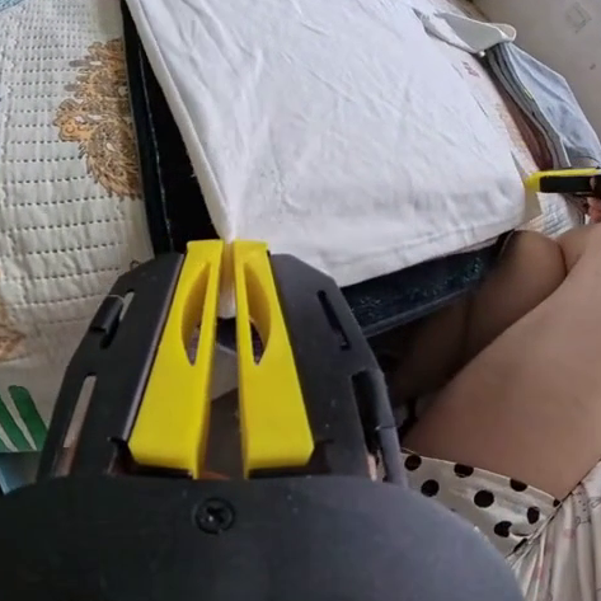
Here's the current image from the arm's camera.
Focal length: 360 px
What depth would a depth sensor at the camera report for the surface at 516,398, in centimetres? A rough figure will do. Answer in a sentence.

That's 35 centimetres.

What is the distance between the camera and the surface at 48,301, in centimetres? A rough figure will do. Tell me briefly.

19 centimetres from the camera.

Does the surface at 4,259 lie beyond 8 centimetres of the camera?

Yep

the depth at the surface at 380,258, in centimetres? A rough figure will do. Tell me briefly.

Approximately 31 centimetres.

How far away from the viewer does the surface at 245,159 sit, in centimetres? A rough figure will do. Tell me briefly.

Looks like 25 centimetres.

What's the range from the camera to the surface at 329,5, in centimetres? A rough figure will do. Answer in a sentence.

I'd estimate 41 centimetres.

